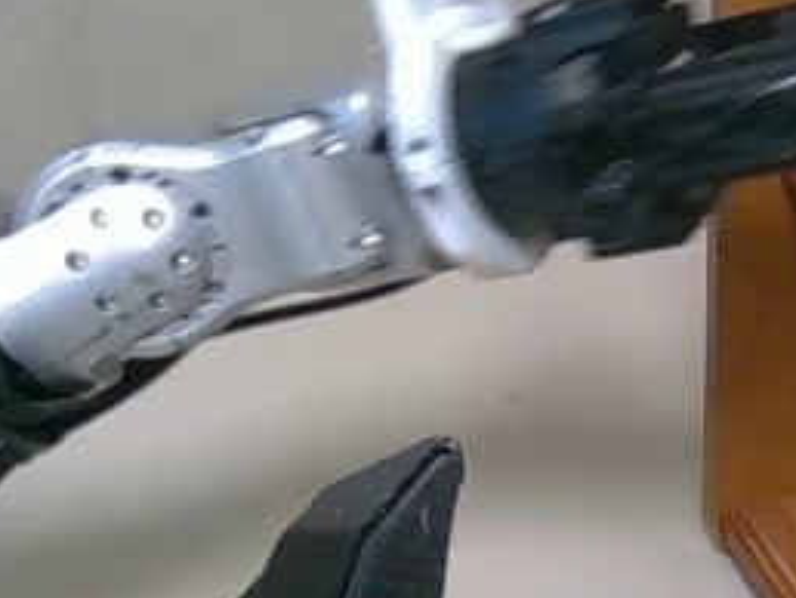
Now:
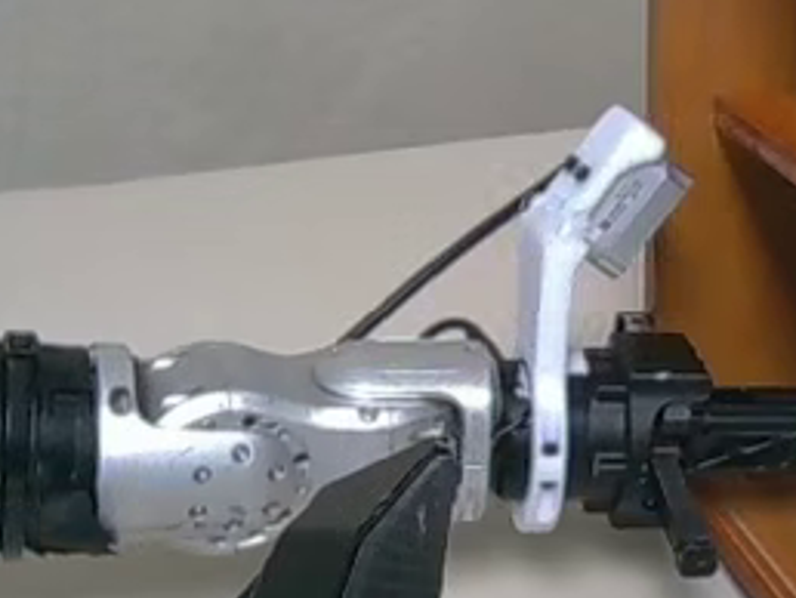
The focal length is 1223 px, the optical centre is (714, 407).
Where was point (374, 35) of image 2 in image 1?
hidden
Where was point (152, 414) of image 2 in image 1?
moved
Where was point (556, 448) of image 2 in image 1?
moved
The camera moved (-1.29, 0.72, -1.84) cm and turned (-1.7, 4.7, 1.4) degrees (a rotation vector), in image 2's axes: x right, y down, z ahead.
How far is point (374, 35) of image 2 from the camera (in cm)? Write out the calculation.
In image 1: hidden, so can't triangulate
Depth by eye: about 101.3 cm
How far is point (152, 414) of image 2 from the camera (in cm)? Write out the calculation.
In image 1: it moved, so can't triangulate
Depth by eye: about 32.2 cm
